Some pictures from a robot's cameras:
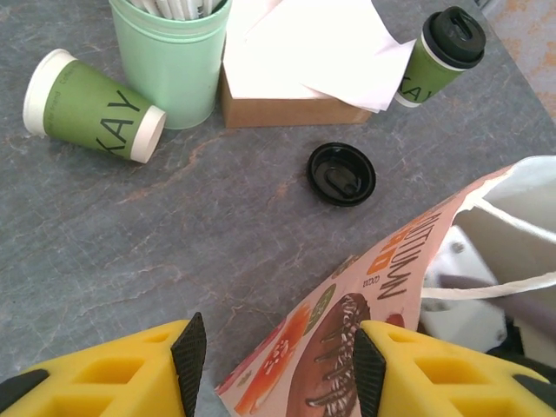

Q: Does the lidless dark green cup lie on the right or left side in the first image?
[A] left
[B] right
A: [A]
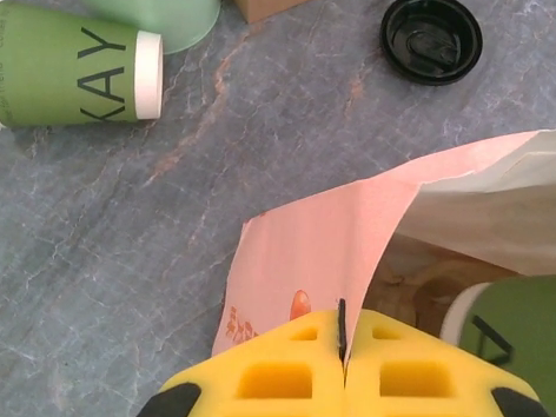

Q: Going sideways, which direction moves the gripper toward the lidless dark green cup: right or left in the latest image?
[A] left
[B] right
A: [A]
